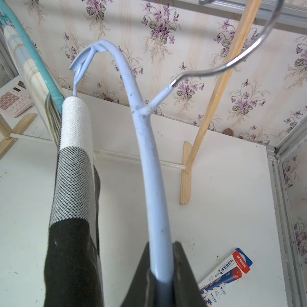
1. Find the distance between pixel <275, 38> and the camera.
46.0 cm
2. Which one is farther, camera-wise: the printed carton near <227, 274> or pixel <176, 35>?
pixel <176, 35>
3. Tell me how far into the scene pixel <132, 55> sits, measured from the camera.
61.8 cm
